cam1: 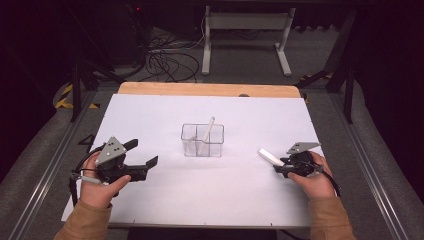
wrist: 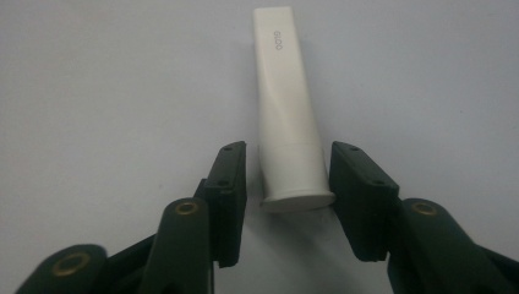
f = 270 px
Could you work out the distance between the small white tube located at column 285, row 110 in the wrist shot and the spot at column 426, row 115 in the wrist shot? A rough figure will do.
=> 73 mm
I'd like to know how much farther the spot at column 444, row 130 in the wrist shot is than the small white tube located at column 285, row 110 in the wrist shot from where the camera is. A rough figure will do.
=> 22 mm
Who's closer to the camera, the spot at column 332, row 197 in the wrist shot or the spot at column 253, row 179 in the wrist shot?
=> The spot at column 332, row 197 in the wrist shot
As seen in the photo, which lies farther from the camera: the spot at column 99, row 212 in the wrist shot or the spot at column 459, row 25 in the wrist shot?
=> The spot at column 459, row 25 in the wrist shot
